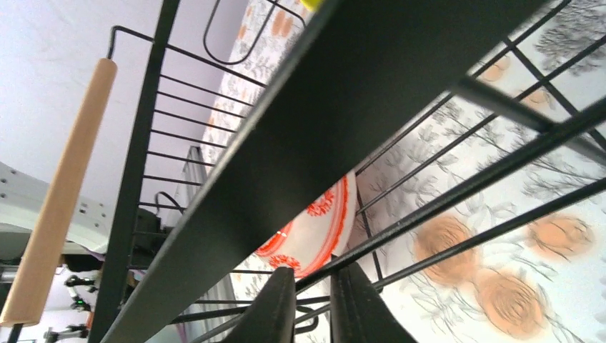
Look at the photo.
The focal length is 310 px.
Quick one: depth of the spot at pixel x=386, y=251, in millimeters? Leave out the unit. 211
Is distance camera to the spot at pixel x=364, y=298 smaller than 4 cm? Nope.
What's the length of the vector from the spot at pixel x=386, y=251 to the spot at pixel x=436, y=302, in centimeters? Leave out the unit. 4.6
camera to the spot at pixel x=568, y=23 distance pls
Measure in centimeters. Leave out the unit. 14.4
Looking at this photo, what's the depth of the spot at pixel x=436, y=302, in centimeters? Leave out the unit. 17.5
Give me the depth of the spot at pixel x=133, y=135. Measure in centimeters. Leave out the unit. 27.1
